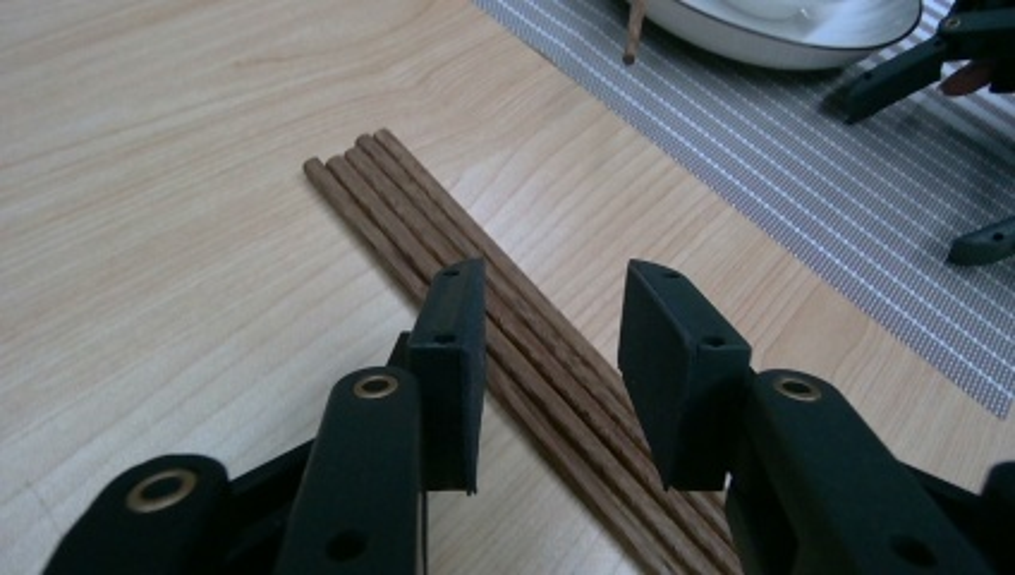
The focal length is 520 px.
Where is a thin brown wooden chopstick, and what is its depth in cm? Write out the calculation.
Location: (554, 382)
Opposite edges: (492, 391), (569, 326)
Size in the image = √((569 − 492)² + (391 − 326)²) = 101 px
Physical size ≈ 3.2 cm
Depth = focal length × physical size / size in the image = 520 × 3.2 / 101 = 16.5 cm
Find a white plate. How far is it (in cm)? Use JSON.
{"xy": [822, 46], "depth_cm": 22.0}
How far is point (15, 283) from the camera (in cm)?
14.6
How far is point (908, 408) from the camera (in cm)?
17.6
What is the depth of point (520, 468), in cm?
14.4
